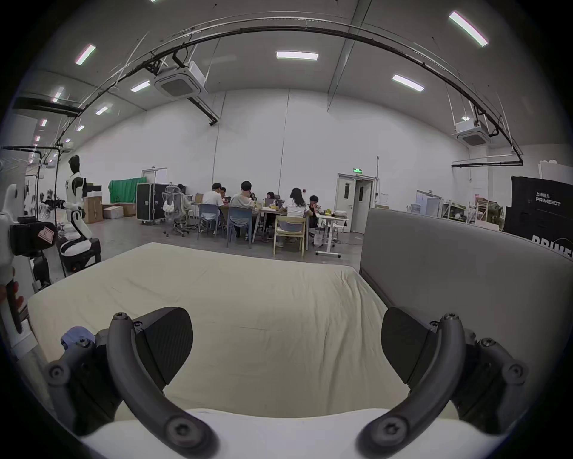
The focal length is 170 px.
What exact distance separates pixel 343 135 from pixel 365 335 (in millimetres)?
6496

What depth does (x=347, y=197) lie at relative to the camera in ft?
19.550

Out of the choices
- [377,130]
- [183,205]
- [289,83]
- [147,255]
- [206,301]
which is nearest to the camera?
[206,301]

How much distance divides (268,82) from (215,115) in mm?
2335

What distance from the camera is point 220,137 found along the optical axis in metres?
5.563

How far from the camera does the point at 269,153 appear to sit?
5.653 metres

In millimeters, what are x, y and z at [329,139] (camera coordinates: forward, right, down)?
(5486, 1546, -3288)

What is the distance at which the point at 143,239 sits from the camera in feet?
9.356

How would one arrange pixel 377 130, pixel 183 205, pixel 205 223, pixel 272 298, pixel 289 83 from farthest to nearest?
pixel 377 130 > pixel 289 83 > pixel 205 223 > pixel 183 205 > pixel 272 298

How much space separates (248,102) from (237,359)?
24.018 feet

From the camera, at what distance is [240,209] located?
306.3 centimetres

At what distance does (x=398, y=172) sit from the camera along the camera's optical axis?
219.94 inches

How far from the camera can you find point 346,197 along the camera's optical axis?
19.568 ft

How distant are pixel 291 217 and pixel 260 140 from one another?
13.590 ft

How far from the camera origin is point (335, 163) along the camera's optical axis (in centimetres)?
565.3

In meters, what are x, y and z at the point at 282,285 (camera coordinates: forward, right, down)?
(0.972, -0.021, 0.330)

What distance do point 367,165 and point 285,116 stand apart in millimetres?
3538

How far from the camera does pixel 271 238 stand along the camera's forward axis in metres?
4.226

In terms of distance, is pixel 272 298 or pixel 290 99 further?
pixel 290 99

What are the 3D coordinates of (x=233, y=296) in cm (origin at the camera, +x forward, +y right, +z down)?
(79.3, -26.9, 33.8)

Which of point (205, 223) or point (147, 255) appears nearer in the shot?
point (147, 255)

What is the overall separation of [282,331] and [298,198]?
261.8cm

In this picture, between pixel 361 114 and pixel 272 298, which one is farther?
pixel 361 114
